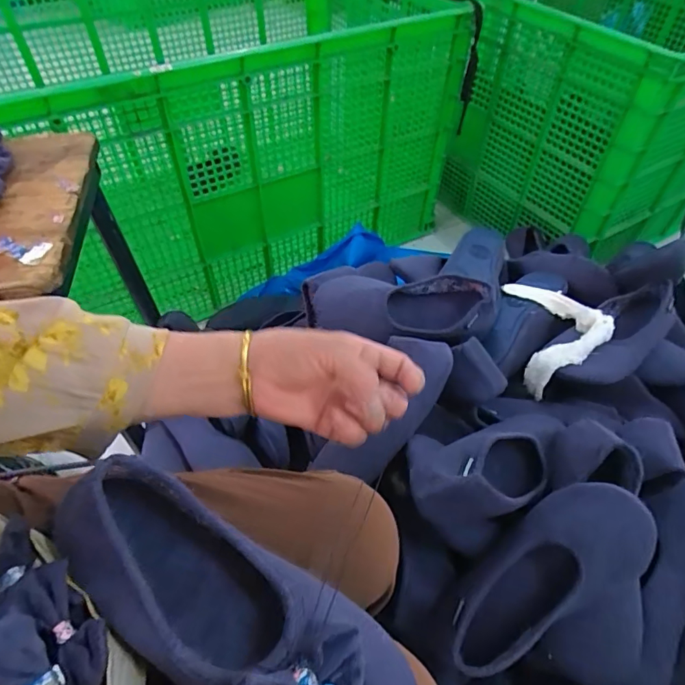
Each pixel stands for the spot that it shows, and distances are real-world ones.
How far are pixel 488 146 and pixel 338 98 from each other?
49.1 cm

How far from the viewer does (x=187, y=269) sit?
1.020 meters

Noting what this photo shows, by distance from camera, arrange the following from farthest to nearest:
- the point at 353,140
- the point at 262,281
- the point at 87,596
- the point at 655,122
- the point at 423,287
the point at 262,281 > the point at 353,140 > the point at 655,122 > the point at 423,287 > the point at 87,596

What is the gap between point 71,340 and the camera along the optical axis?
30.5cm

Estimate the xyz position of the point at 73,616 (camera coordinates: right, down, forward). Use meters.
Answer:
(-0.154, 0.158, 0.273)

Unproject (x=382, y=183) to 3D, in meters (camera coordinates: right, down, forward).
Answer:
(0.097, -0.386, 1.150)

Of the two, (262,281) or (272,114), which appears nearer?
(272,114)

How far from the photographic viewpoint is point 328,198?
3.581 ft

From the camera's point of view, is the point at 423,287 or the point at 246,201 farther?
the point at 246,201

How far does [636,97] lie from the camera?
2.883 feet

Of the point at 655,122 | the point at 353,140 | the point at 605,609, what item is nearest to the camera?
the point at 605,609

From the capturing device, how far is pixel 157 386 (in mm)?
326

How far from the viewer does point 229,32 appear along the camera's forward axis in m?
1.336

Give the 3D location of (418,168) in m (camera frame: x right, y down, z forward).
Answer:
(0.192, -0.440, 1.202)

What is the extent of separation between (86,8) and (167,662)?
1.440 m

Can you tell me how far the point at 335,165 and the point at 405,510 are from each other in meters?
0.757

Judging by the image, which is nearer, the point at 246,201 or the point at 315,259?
the point at 246,201

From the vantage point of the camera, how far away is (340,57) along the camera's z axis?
0.857m

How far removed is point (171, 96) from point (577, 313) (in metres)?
0.711

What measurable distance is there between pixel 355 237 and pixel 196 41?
2.418 ft

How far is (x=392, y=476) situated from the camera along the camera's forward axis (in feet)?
1.824

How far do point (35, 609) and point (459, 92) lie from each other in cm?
117.0

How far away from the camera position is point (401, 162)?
115.3 centimetres
